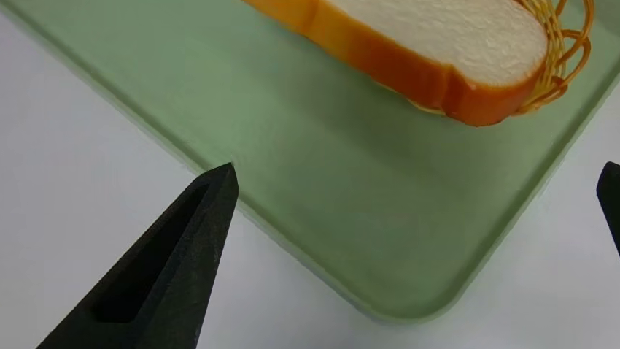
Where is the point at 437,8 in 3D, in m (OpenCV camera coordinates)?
(0.060, -0.077, 0.218)

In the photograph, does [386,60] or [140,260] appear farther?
[386,60]

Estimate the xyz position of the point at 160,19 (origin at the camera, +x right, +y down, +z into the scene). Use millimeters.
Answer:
(-92, -96, 315)

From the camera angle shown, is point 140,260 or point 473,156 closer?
point 140,260

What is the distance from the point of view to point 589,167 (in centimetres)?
25.4

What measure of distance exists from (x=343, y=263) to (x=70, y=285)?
152 mm

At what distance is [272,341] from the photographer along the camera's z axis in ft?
0.828

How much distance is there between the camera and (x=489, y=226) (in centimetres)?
25.1

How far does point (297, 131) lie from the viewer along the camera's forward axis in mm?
282

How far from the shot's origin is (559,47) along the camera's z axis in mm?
235

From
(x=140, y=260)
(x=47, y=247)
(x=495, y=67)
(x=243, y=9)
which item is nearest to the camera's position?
(x=140, y=260)

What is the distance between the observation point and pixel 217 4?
0.313 meters

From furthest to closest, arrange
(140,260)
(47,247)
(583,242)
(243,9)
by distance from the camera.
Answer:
(243,9) > (47,247) > (583,242) > (140,260)

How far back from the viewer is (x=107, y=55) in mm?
312

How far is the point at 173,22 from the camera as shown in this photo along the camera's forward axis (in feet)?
1.026

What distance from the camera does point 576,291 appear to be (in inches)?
9.31

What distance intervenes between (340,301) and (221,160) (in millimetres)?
106

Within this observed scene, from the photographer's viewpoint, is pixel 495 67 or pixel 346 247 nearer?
pixel 495 67

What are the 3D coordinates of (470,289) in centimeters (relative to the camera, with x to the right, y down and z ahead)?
(8.7, 6.2, 24.5)

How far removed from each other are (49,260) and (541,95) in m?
0.280

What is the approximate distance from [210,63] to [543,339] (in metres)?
0.249

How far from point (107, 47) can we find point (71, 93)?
3.6cm

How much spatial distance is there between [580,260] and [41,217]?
0.305 meters
